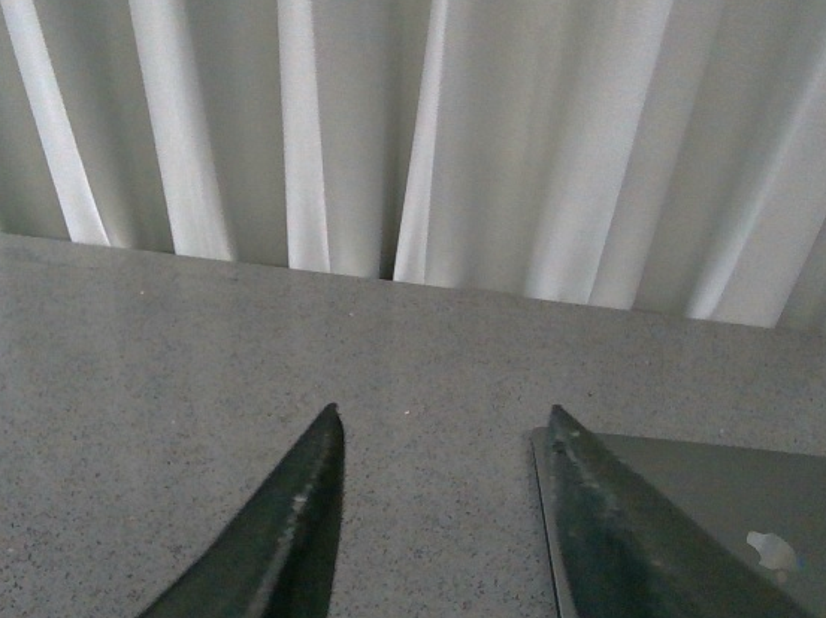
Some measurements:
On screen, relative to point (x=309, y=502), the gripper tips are higher.
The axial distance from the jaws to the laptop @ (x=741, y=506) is 22.2 centimetres.
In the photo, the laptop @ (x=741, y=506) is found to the right of the gripper.
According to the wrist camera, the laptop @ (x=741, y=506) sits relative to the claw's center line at 27.8 centimetres down.
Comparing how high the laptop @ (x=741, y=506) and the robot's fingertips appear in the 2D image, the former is lower.
